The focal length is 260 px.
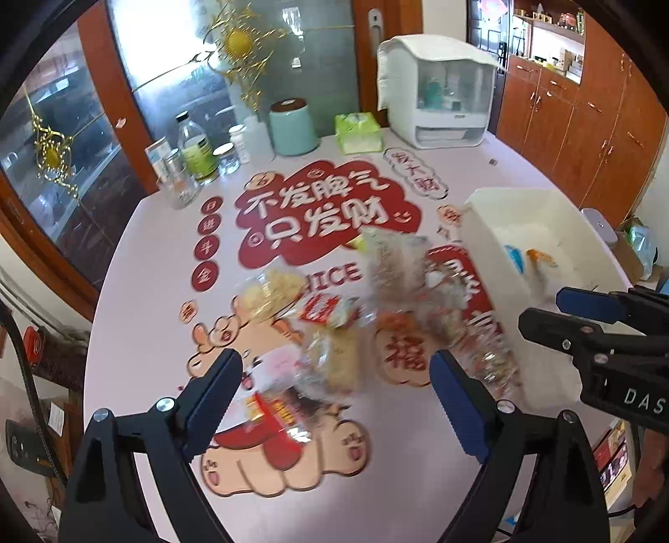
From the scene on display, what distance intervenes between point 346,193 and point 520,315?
1.354 ft

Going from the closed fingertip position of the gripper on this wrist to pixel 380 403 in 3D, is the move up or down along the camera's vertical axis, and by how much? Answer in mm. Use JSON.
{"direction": "down", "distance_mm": 100}

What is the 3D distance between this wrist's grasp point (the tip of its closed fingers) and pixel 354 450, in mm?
180

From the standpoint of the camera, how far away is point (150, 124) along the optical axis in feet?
1.514

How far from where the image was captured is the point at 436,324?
278 mm

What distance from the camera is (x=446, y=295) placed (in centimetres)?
28.9

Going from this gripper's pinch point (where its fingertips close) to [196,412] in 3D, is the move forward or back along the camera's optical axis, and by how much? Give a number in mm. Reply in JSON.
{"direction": "back", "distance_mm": 62}

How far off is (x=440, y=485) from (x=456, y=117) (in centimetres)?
69.4

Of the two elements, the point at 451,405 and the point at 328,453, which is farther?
the point at 328,453

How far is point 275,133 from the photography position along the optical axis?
53.6cm

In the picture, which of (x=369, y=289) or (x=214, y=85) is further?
(x=214, y=85)

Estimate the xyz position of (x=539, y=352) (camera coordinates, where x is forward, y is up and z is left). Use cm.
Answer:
(20.3, -7.4, -22.1)

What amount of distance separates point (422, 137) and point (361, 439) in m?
0.633

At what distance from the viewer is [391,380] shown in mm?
275

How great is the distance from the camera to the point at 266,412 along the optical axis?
0.242 m

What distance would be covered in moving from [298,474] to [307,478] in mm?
11

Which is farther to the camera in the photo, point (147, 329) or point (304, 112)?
point (304, 112)

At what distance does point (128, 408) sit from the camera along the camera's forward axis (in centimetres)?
26.6

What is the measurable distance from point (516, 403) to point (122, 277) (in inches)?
28.68

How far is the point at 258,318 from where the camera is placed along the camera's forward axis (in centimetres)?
33.8

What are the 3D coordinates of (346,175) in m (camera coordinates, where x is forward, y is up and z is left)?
(0.508, 0.227, -0.028)

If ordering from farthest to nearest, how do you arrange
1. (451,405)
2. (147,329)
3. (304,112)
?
(304,112)
(147,329)
(451,405)

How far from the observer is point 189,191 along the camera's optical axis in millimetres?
534

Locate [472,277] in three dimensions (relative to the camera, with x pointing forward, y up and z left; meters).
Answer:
(0.340, 0.008, -0.205)

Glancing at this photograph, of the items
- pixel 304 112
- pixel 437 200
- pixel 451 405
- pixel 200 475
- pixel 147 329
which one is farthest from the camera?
pixel 304 112

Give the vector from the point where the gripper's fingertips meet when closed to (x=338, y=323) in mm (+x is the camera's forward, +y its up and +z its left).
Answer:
(148, -9, -7)

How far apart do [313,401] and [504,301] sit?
25.8cm
